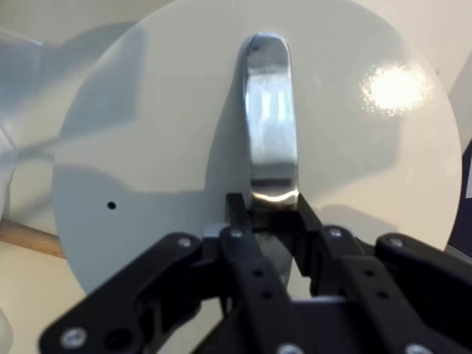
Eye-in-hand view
Tip to tip, the shiny metal strap handle at [268, 92] measures about 8.0 centimetres.
